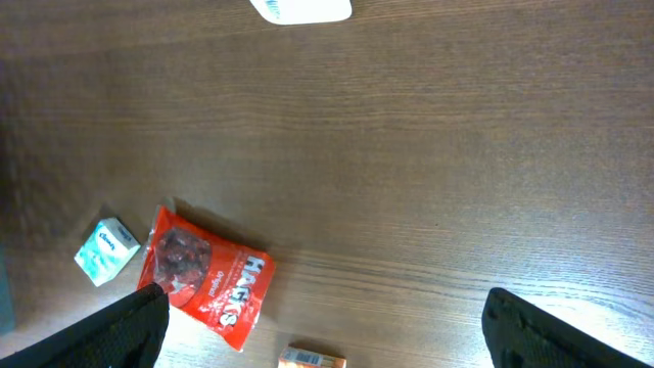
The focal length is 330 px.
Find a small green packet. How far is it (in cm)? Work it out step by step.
Location: (109, 248)
Opposite edges: (85, 271), (126, 230)
Size in pixels = √((126 − 85)² + (271 − 230)²) = 58 px
Actual size ≈ 7.3 cm
Distance from the camera = focal length × actual size ÷ size in pixels = 330 × 7.3 ÷ 58 = 41.5 cm
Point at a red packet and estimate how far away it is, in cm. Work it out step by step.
Location: (212, 274)
Opposite edges: (146, 254), (261, 306)
Size in pixels = √((261 − 146)² + (306 − 254)²) = 126 px
Actual size ≈ 14.8 cm
Distance from the camera = focal length × actual size ÷ size in pixels = 330 × 14.8 ÷ 126 = 38.8 cm
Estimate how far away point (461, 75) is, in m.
0.30
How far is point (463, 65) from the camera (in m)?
0.30
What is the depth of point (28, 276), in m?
0.49
